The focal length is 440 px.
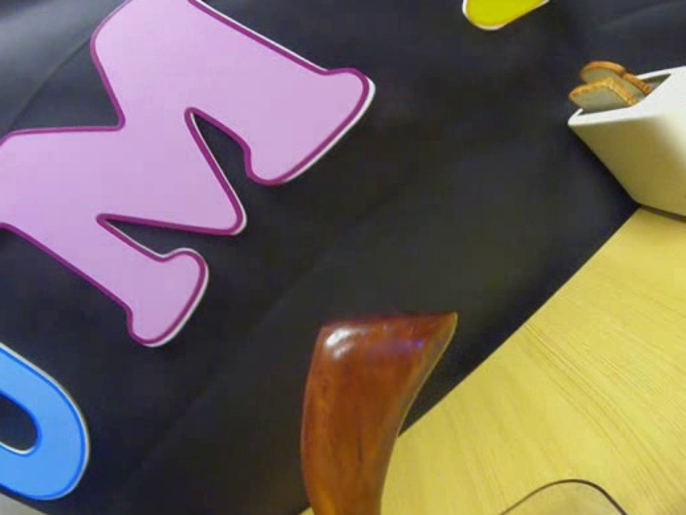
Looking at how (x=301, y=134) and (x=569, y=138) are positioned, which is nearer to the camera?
(x=301, y=134)

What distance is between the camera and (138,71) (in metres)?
0.336

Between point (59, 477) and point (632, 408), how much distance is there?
674mm

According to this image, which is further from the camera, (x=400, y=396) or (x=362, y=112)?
(x=362, y=112)

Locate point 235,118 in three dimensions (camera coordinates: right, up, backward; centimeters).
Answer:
(-9.7, 14.9, -36.5)

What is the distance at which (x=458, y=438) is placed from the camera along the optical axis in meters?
0.423

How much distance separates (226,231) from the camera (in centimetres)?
38.9

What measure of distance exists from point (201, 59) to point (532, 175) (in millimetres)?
359

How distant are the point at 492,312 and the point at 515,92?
289mm

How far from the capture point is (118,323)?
39.1 cm

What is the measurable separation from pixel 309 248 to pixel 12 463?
523 mm

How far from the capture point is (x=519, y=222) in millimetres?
440

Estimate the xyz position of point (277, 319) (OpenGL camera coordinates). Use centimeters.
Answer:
(-6.7, -7.0, -42.6)

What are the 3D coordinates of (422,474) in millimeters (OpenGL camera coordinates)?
(92, -277, -418)

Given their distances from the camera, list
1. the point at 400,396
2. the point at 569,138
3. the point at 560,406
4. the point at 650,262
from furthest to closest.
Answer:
the point at 569,138, the point at 650,262, the point at 560,406, the point at 400,396

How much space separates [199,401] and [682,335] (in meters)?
0.498

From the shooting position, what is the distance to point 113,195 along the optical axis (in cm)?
36.0

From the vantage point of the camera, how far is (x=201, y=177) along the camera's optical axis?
37.2 cm

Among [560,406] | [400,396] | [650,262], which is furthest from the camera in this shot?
[650,262]

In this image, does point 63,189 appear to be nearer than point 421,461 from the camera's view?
Yes

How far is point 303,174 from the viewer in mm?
391

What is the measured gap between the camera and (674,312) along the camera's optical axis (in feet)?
0.981

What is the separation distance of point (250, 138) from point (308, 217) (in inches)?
4.02
